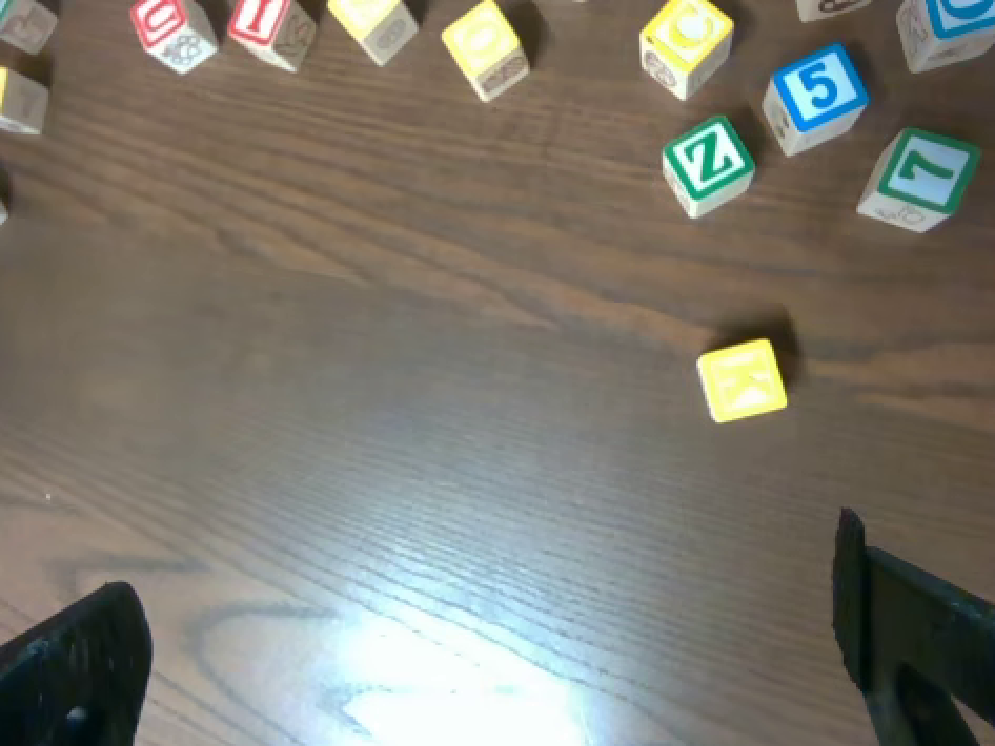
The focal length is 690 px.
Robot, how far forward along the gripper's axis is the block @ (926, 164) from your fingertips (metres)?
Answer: It's 0.215 metres.
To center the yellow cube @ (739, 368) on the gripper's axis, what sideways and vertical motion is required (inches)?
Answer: You'd move 4.4 inches to the right and 1.9 inches down.
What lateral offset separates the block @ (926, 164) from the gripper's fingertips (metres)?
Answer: Roughly 0.183 metres to the right.
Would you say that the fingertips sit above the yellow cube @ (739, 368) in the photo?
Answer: No.
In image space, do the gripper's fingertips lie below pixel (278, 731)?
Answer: No.
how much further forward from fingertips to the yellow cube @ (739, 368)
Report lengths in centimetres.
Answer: About 19.6 centimetres.
